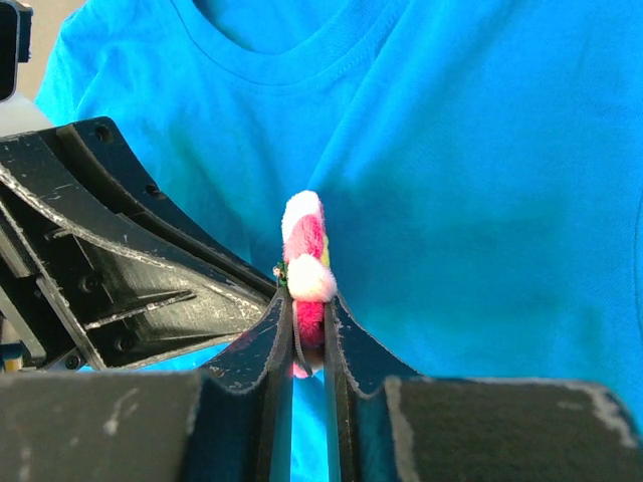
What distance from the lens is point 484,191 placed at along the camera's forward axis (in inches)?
5.74

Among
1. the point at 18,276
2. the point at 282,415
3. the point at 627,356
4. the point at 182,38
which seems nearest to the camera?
the point at 282,415

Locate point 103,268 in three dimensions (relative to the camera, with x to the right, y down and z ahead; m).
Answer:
(-0.091, 0.010, 0.164)

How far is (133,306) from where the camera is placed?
0.16m

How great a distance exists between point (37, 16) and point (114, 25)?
0.17 metres

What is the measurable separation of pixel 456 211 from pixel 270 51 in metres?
0.13

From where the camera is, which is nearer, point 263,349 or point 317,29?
point 263,349

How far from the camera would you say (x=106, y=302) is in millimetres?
167

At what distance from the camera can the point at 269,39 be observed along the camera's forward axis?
0.20m

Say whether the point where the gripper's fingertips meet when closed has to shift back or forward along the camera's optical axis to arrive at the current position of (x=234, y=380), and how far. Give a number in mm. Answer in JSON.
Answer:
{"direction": "back", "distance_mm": 79}

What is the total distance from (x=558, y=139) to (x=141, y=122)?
9.59 inches

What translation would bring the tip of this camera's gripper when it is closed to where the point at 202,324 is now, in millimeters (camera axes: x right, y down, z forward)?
(-45, 13, 14)

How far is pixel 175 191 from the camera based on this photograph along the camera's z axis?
24.8 cm

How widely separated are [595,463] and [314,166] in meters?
0.17

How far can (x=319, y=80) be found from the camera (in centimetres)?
18.5

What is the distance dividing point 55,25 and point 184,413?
438 mm

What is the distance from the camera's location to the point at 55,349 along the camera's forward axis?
16.0cm

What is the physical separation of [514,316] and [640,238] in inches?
1.78

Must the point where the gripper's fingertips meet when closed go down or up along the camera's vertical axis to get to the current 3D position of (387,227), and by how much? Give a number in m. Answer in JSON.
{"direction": "up", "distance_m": 0.027}

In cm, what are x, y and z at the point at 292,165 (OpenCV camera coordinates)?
(-1.4, -3.9, 19.6)

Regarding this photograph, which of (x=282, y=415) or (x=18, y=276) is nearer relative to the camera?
(x=282, y=415)

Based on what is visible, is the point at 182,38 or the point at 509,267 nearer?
the point at 509,267

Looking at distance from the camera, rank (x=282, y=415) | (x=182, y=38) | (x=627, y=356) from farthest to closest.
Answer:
1. (x=182, y=38)
2. (x=627, y=356)
3. (x=282, y=415)

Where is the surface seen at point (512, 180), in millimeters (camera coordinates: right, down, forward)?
(69, -23, 140)

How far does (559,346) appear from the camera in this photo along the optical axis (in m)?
0.13

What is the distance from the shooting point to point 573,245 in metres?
0.13

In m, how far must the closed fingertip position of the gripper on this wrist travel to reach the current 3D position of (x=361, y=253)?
0.04
